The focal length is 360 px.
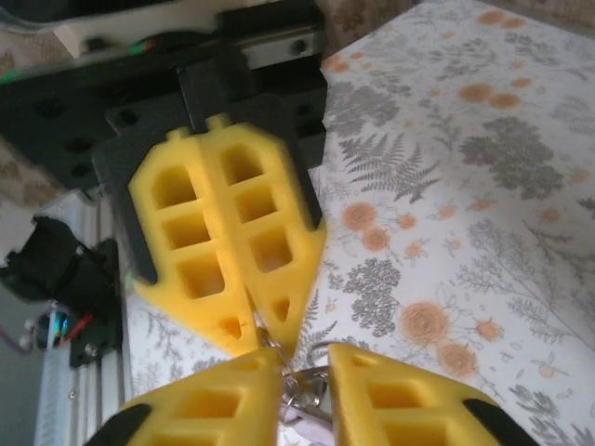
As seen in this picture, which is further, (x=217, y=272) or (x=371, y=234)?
(x=371, y=234)

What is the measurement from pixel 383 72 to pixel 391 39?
0.320 feet

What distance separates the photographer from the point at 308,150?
0.148 metres

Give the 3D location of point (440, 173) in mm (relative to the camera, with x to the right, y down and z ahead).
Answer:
(165, -58, 427)

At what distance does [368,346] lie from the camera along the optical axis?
1.116ft

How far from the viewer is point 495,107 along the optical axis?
0.455m

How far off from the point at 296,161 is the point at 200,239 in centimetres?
3.3

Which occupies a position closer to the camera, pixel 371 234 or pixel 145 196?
pixel 145 196

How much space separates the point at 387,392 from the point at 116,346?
18.03 inches

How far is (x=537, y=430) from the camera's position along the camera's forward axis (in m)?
0.262

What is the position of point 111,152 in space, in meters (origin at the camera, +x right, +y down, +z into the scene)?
(-0.047, -0.018, 0.090)

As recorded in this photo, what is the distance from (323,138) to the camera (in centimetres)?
14.9

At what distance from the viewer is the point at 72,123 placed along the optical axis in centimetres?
10.1

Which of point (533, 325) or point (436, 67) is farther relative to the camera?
point (436, 67)

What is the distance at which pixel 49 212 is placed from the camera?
700 millimetres

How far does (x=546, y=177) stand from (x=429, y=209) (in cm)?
12.0

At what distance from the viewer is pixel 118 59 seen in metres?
0.098
